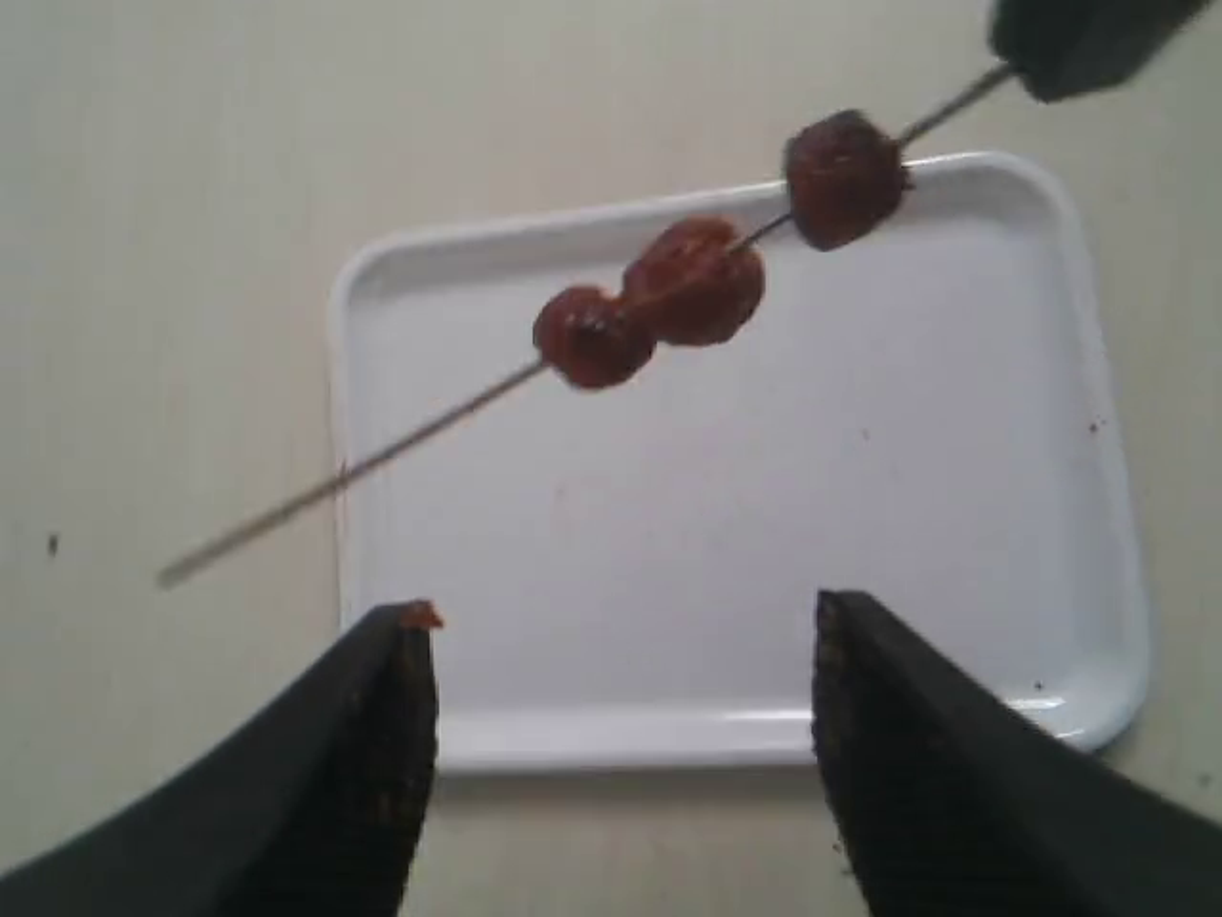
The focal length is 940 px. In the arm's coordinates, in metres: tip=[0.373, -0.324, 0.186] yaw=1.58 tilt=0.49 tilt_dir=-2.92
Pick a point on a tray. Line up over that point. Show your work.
Tray: pixel (902, 438)
Where the gripper would land: (678, 578)
Error right in the picture ≈ 0.075 m
Error up in the picture ≈ 0.046 m
Picture right, in the arm's axes = (cos(yaw), sin(yaw)) = (cos(1.58), sin(1.58)) = (-0.009, 1.000)
Picture up, in the arm's axes = (-sin(yaw), cos(yaw)) = (-1.000, -0.009)
Move = error right * picture right + error up * picture up = 0.075 * (-0.009, 1.000) + 0.046 * (-1.000, -0.009) = (-0.047, 0.075) m
Goal = tip + move = (0.373, -0.324) + (-0.047, 0.075) = (0.326, -0.249) m
Distance to move = sqrt((-0.047)^2 + 0.075^2) = 0.089 m
Lined up already (within 0.02 m)? 0.089 >= 0.02, so no
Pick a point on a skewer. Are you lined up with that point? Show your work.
Skewer: pixel (243, 533)
Where the gripper would land: (678, 578)
Error right in the picture ≈ -0.156 m
Error up in the picture ≈ 0.015 m
Picture right, in the arm's axes = (cos(yaw), sin(yaw)) = (cos(1.58), sin(1.58)) = (-0.009, 1.000)
Picture up, in the arm's axes = (-sin(yaw), cos(yaw)) = (-1.000, -0.009)
Move = error right * picture right + error up * picture up = -0.156 * (-0.009, 1.000) + 0.015 * (-1.000, -0.009) = (-0.014, -0.156) m
Goal = tip + move = (0.373, -0.324) + (-0.014, -0.156) = (0.359, -0.480) m
Distance to move = sqrt((-0.014)^2 + (-0.156)^2) = 0.157 m
Lined up (within 0.02 m)? 0.157 >= 0.02, so no
